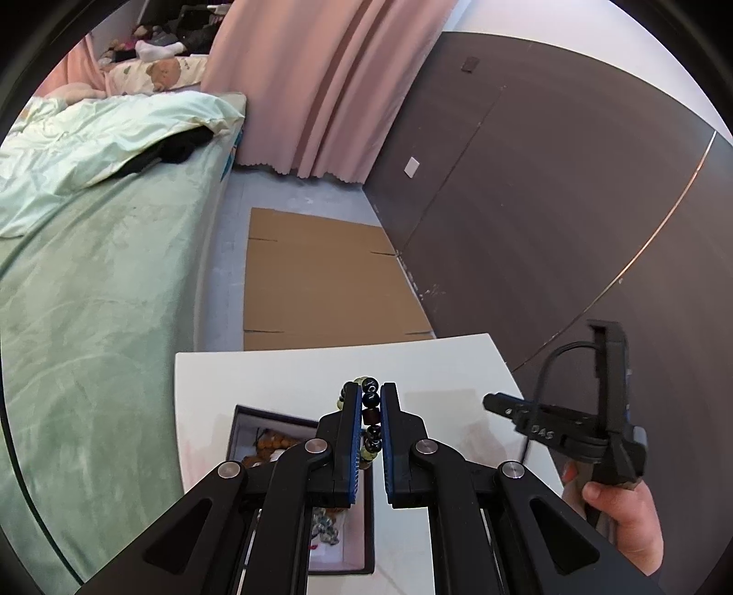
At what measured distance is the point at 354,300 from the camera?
1.03m

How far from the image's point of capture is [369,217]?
1.48 metres

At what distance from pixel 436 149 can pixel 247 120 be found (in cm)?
94.4

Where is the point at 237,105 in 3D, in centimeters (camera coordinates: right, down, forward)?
(-54.7, -89.2, 83.2)

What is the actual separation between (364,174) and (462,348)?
148.3 cm

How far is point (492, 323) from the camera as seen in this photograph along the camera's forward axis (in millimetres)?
835

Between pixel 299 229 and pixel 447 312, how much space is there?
714mm

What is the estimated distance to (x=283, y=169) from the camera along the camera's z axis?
134.8 centimetres

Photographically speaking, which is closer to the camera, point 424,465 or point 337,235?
point 424,465

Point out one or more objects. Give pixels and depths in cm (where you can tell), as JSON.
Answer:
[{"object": "grey floor", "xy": [229, 256], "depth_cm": 92.0}, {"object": "green-covered bed", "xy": [101, 298]}, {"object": "flattened brown cardboard sheet", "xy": [316, 284], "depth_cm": 100.5}]

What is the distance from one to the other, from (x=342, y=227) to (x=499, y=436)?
1.19 m

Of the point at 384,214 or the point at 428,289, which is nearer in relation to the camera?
the point at 428,289

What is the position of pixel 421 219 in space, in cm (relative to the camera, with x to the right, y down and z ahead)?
(23.2, -43.1, 116.5)

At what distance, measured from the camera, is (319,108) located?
1110mm

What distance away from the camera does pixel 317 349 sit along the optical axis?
0.30 m

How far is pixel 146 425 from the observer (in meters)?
0.18

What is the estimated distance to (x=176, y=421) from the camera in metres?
0.19

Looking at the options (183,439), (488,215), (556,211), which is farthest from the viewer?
(488,215)
